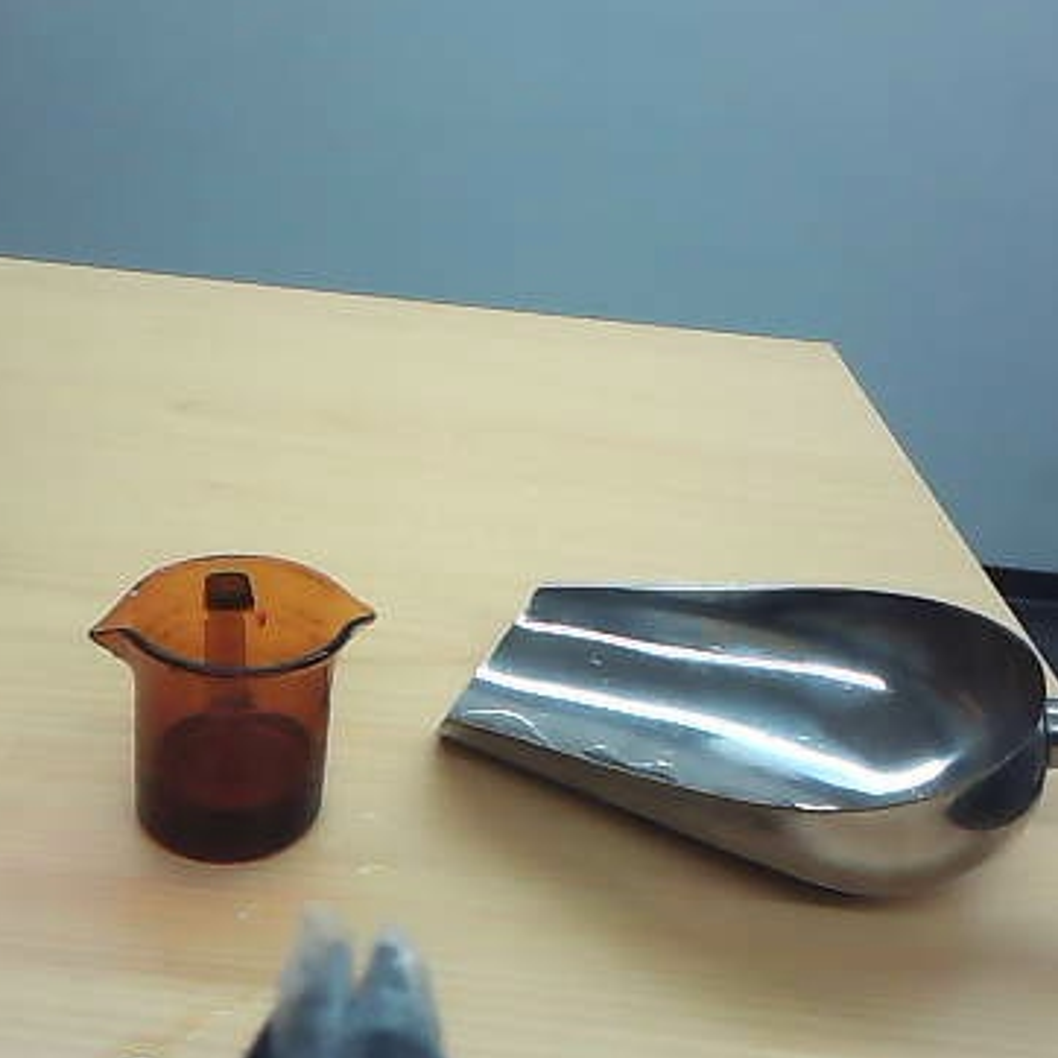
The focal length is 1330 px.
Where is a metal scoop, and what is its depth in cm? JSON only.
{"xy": [764, 717], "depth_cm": 39.2}
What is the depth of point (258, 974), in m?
0.312
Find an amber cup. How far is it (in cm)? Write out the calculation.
Position in the image: (232, 705)
Endpoints: (169, 850), (251, 557)
Apparent span = √((251 − 169)² + (850 − 557)²) = 304 px
True span ≈ 7.8 cm
Depth = focal length × true span ÷ apparent span = 1330 × 7.8 ÷ 304 = 34.1 cm
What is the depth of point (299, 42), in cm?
169.4
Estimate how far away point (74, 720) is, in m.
0.390
